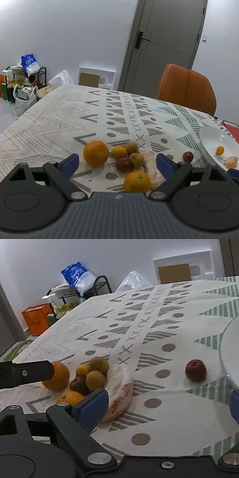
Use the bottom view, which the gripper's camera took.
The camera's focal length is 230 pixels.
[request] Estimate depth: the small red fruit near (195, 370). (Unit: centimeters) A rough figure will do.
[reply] 24 cm
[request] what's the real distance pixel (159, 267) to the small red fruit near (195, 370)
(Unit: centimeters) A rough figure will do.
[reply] 161 cm
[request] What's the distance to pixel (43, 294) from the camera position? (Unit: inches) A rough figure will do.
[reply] 96 in
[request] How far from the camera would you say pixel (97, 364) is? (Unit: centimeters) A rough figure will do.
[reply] 31 cm
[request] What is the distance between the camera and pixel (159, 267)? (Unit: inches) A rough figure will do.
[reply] 66 in
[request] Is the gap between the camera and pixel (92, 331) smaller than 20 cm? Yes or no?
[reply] No
